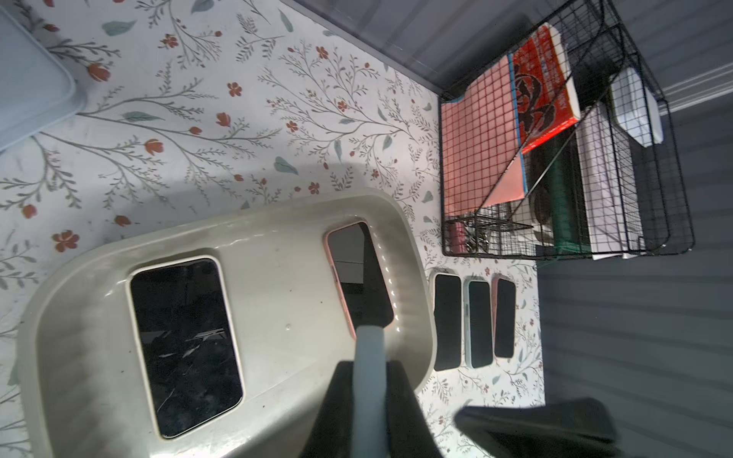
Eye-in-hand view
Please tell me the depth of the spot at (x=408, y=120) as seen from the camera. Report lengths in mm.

461 mm.

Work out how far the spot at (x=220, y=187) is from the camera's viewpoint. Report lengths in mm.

288 mm.

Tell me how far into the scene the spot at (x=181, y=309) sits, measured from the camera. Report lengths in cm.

24.6 cm.

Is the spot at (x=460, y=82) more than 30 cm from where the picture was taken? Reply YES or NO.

YES.

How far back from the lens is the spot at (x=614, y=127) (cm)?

45.6 cm.

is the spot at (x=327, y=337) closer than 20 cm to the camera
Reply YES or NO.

NO.

